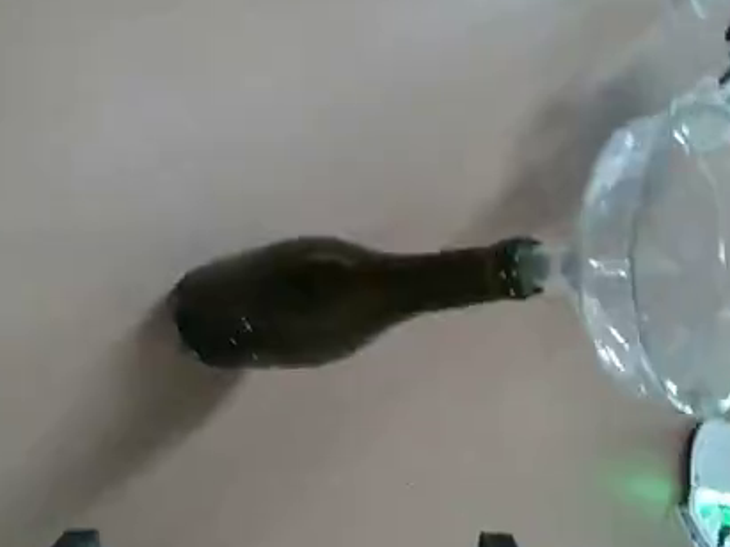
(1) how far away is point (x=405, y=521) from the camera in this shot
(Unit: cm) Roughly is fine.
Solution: 63 centimetres
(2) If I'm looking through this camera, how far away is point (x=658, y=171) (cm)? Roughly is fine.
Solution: 26 centimetres
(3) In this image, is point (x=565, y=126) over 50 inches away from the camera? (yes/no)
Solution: no
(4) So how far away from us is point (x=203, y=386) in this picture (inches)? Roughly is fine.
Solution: 21 inches
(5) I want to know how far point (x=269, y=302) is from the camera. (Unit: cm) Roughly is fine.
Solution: 42 centimetres
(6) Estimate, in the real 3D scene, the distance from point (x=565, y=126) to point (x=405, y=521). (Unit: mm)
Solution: 519 millimetres
